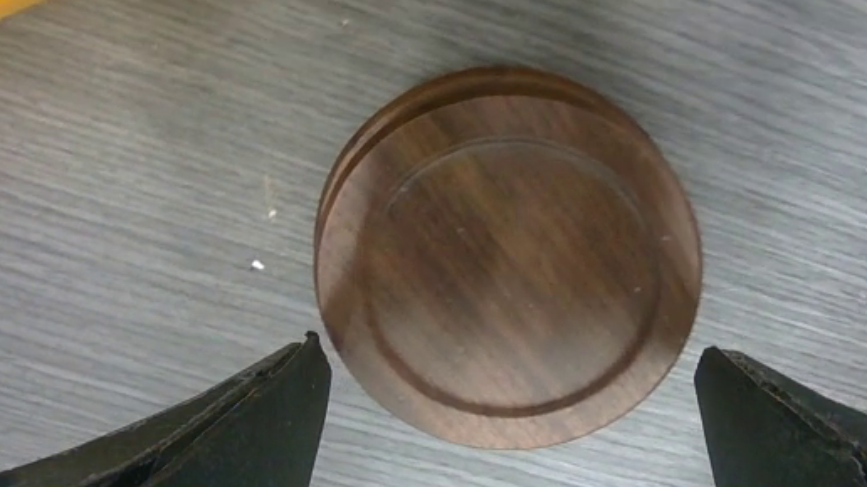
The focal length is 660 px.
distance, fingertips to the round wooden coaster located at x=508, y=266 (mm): 23
